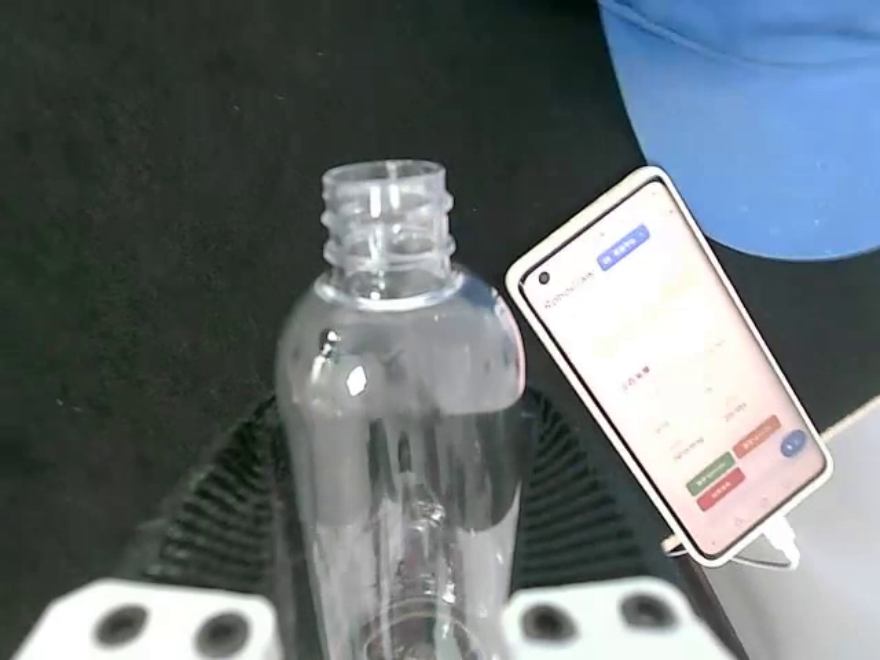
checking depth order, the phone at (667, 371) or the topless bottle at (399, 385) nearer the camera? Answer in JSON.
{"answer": "topless bottle"}
